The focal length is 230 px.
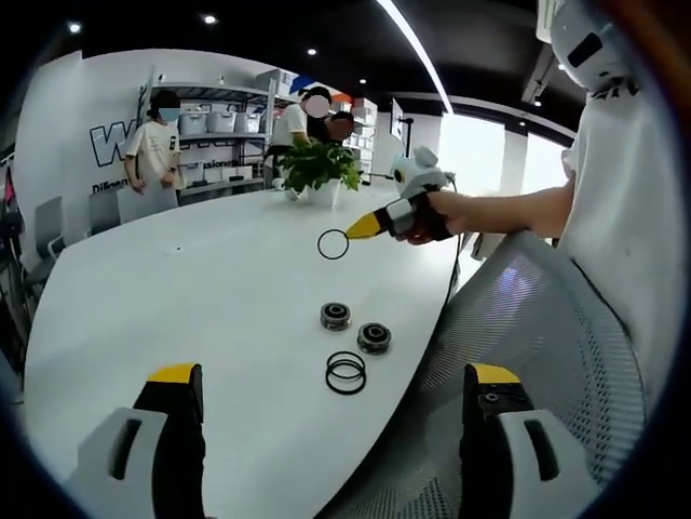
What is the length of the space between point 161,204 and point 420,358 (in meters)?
1.850

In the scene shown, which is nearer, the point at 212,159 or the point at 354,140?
the point at 212,159

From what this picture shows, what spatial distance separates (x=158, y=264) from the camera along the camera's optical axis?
40.5 centimetres

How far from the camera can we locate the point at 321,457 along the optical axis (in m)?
0.142

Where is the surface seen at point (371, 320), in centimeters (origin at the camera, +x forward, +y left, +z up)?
(32.5, -4.6, -8.4)

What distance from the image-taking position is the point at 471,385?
0.272 feet

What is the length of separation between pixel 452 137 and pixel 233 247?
5.888 m

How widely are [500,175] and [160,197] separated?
617.2 cm

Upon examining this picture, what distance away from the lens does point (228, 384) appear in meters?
0.198

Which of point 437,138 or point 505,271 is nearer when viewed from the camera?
point 505,271

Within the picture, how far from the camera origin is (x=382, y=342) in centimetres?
25.9

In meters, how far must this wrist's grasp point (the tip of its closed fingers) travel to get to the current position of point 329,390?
0.123

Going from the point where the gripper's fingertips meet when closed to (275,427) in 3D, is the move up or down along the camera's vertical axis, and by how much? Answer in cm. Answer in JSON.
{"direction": "down", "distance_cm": 9.3}

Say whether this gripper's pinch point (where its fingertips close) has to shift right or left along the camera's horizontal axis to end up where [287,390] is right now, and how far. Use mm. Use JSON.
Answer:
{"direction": "left", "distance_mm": 58}

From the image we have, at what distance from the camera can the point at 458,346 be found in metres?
0.259

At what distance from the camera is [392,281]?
0.434 metres

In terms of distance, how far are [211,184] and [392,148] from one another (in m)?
4.723

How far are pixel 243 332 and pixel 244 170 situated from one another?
270.9 centimetres

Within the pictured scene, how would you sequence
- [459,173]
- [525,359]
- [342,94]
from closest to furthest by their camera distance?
1. [525,359]
2. [342,94]
3. [459,173]

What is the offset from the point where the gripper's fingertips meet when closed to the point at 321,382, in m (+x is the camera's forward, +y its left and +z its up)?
(0.106, 0.024, -0.070)

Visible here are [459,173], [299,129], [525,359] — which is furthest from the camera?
[459,173]

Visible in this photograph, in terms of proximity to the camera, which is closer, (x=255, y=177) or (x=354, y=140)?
(x=255, y=177)

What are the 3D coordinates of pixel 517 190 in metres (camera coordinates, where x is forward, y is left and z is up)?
(4.054, -4.256, 1.733)

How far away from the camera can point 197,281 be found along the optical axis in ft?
1.202

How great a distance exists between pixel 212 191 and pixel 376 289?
108.78 inches

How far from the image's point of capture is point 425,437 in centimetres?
16.7

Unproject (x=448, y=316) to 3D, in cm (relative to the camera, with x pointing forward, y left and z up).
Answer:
(35.2, -18.4, -9.1)
